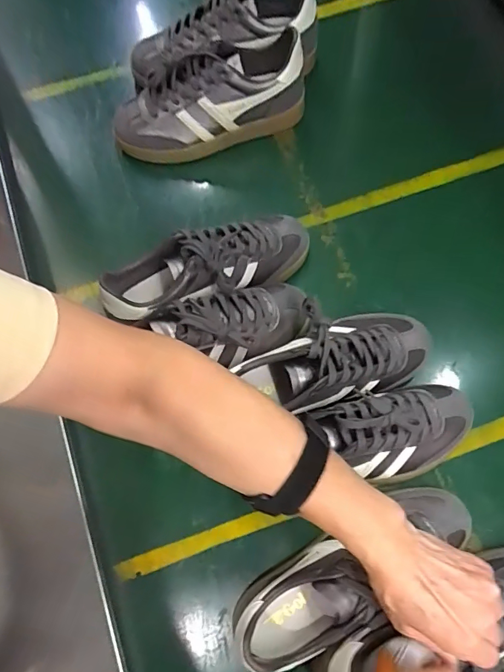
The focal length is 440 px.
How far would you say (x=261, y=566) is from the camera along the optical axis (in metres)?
0.435

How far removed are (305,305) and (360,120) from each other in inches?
21.18

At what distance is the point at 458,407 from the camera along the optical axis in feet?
1.526

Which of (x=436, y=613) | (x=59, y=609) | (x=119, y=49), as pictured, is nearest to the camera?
(x=436, y=613)

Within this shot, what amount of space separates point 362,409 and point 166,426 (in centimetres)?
23.3

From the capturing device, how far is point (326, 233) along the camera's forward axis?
631 mm

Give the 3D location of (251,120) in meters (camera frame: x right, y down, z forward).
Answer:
(0.001, -0.278, 0.668)

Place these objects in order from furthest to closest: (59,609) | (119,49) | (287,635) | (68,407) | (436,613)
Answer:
(119,49) → (59,609) → (287,635) → (436,613) → (68,407)

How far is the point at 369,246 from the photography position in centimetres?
63.1

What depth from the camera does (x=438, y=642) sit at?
0.890 feet

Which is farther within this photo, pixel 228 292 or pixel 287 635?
pixel 228 292

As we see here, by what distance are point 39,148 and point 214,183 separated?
27.5 centimetres

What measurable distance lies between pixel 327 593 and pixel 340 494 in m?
0.126

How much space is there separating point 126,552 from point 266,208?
1.667ft

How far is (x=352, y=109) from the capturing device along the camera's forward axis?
0.875 m

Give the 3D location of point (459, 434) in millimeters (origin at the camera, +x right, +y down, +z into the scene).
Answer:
(227, 113, 457)

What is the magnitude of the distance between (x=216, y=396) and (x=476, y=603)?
236 millimetres

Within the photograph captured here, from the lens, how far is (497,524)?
445mm

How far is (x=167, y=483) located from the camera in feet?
1.568

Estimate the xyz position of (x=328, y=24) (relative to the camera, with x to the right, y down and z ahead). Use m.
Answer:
(0.122, -0.470, 0.799)

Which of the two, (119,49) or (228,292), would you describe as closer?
(228,292)

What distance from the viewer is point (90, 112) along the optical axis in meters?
0.765

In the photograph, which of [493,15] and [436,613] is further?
[493,15]
